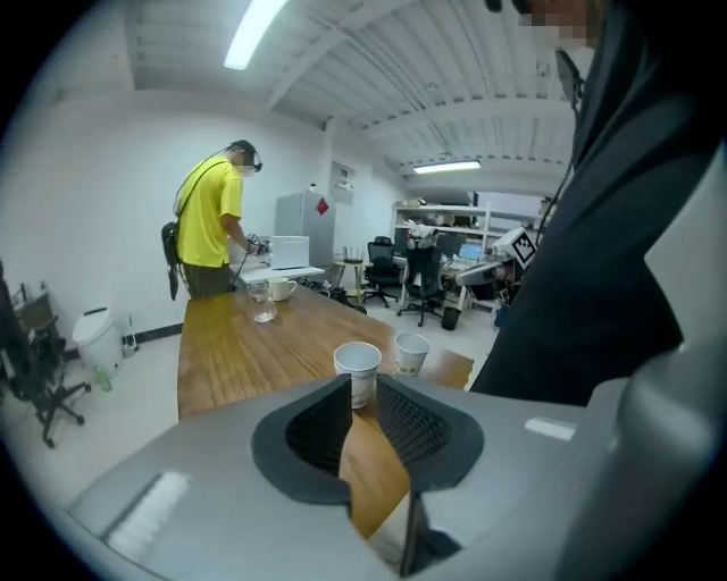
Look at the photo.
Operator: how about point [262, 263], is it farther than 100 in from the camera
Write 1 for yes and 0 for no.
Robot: 0
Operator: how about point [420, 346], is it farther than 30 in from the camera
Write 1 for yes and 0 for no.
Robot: 0
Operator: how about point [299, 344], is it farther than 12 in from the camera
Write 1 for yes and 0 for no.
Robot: 1
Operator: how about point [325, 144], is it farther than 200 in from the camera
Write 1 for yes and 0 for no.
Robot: 0
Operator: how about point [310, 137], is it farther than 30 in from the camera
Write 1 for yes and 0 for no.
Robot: 1
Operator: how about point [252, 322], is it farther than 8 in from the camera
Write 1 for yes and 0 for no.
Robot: 1
